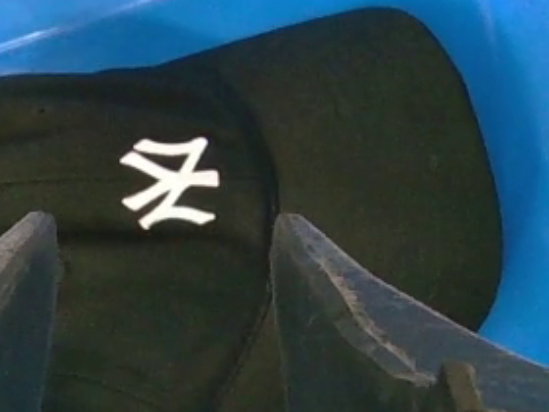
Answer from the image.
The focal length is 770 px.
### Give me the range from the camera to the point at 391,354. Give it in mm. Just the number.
86

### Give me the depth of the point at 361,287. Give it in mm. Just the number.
108

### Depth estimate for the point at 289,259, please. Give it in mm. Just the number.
131

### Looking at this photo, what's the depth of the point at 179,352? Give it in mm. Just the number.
268

